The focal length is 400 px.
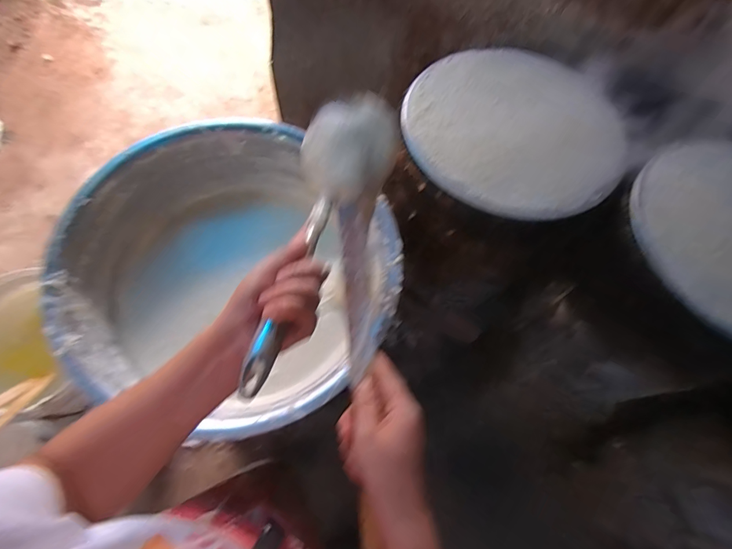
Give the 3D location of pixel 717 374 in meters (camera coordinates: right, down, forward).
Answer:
(0.596, 0.170, 0.682)

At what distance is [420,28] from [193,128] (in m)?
0.570

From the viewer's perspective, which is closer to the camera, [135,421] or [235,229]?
[135,421]

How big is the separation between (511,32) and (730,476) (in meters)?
0.982

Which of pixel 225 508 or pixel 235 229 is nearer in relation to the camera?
pixel 225 508

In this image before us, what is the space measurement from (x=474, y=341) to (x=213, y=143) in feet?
2.566

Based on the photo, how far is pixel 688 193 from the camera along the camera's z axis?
63.6cm

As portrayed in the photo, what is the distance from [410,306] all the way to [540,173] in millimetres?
541

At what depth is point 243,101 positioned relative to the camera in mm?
1867

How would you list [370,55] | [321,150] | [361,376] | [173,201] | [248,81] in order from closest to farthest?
[361,376] < [321,150] < [173,201] < [370,55] < [248,81]

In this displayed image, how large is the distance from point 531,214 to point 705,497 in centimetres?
69.9

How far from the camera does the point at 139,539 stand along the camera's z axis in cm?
27.1

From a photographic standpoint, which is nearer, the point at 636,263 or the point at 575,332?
the point at 636,263

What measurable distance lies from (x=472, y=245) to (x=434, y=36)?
560 millimetres

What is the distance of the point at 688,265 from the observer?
59.0cm

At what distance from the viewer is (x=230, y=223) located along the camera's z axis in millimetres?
824

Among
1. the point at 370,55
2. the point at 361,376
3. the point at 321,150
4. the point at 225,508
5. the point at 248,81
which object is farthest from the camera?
the point at 248,81

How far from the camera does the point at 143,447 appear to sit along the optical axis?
327 mm

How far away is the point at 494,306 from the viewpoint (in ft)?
3.223

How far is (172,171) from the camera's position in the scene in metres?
0.774

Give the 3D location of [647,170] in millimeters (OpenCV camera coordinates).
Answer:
(461, -170, 657)

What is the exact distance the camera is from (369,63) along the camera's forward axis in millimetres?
1077

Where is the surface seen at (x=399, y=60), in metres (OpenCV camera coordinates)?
(0.084, -0.531, 0.997)
